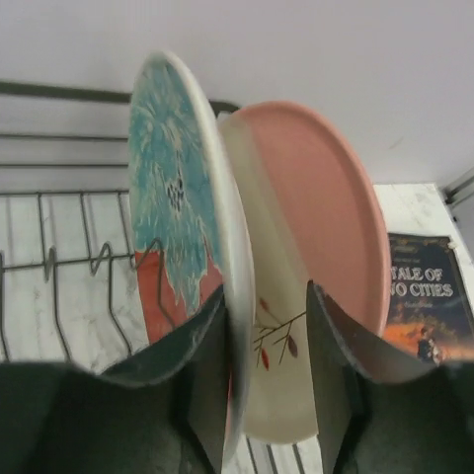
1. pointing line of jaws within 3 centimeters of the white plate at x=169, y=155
no
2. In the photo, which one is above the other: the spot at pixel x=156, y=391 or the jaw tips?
the jaw tips
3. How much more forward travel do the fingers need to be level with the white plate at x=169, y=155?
~7.2 centimeters
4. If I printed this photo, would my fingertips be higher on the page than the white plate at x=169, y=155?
no
